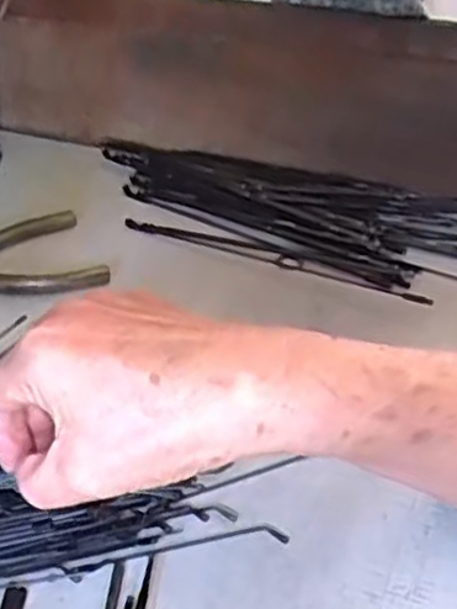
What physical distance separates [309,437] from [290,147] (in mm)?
347

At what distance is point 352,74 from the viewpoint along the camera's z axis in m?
0.549

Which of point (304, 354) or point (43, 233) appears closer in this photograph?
point (304, 354)

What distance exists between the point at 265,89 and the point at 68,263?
183mm

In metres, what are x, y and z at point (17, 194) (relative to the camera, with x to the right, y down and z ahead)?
(-0.149, -0.078, 0.578)

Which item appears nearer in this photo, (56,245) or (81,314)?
(81,314)

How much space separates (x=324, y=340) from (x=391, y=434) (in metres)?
0.040

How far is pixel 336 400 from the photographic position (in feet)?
0.912

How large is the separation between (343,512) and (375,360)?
0.085 metres

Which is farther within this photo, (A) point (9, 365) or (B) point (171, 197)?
(B) point (171, 197)

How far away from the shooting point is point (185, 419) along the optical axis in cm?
27.1

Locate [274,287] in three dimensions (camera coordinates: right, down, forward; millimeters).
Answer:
(26, -9, 486)

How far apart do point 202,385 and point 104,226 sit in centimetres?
28.6

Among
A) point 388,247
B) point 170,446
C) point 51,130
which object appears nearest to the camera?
point 170,446

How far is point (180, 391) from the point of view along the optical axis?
10.77 inches

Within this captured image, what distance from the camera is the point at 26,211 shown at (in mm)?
558

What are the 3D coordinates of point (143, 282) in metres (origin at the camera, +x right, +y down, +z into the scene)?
(-0.051, -0.013, 0.492)

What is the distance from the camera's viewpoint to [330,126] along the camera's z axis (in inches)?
22.34

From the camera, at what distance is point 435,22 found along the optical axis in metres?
0.518

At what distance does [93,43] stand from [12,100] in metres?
0.095

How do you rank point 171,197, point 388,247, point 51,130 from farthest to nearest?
point 51,130
point 171,197
point 388,247

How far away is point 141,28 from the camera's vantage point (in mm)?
583

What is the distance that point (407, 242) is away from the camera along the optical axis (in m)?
0.517
